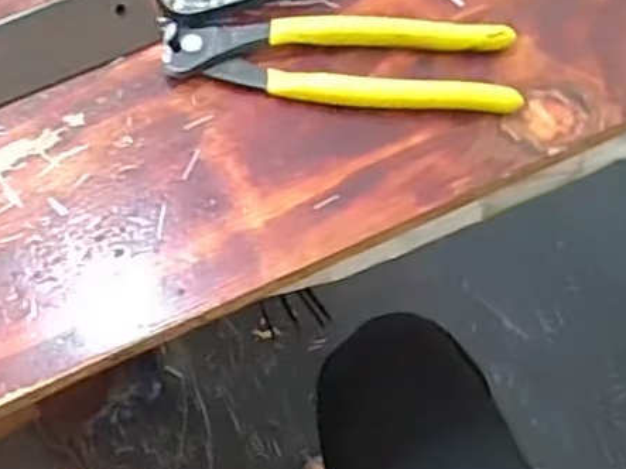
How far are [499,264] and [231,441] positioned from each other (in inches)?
16.69

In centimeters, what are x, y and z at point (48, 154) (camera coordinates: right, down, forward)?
(-12.3, -3.7, 36.0)

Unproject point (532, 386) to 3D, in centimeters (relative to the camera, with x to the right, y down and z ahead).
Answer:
(27.9, 19.5, 107.5)

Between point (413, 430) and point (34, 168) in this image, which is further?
point (413, 430)

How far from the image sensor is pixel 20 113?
14.42 inches

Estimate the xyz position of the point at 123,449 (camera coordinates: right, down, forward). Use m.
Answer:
(-0.238, 0.272, 0.987)

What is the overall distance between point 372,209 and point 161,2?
0.495 ft

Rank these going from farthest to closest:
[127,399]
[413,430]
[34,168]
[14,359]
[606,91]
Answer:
[127,399]
[413,430]
[606,91]
[34,168]
[14,359]

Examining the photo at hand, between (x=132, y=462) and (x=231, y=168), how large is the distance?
28.27 inches

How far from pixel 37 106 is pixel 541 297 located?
86.1 centimetres

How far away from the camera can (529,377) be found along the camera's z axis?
1079 mm

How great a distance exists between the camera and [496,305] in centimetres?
109.0

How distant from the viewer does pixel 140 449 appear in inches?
38.79

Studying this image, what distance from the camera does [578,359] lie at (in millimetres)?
1078

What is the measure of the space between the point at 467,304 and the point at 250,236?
78.1 centimetres

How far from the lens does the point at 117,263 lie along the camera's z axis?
0.34 meters

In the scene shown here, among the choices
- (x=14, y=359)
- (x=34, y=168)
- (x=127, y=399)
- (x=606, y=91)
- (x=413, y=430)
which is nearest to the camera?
(x=14, y=359)

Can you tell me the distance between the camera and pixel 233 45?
0.38 meters

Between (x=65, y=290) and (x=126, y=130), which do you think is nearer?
(x=65, y=290)

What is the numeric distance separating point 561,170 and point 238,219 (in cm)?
17.5

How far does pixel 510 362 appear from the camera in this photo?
108.5cm

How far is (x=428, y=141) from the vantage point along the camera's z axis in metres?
0.38

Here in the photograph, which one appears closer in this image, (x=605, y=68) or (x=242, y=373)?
(x=605, y=68)
